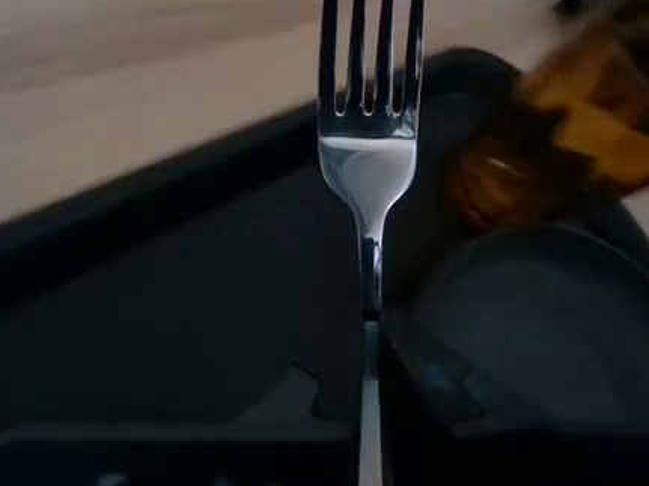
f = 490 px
Input: How much distance separates the camera from the cup at pixel (x=595, y=107)?
1. 92.7 centimetres
2. 9.0 centimetres
3. 19.6 centimetres
4. 42.6 centimetres
Output: 3
Input: Say which is nearer to the lens: the fork at pixel (x=368, y=107) or point (x=195, y=378).
1. the fork at pixel (x=368, y=107)
2. point (x=195, y=378)
Output: 1
Input: Depth-wise, how much farther is point (x=116, y=29) than point (x=240, y=405)?
1. 2.1 centimetres
2. 3.8 centimetres
Output: 2
Input: is point (x=640, y=301) behind point (x=48, y=191) depth-wise
1. No
2. Yes
Output: 2
Input: Give me the range from the camera to point (x=292, y=56).
1. 14.5 centimetres
2. 26.7 centimetres
Output: 2
Input: Estimate the camera's range to point (x=607, y=136).
1. 4.9 centimetres
2. 12.5 centimetres
3. 7.8 centimetres
4. 20.0 centimetres
Output: 4
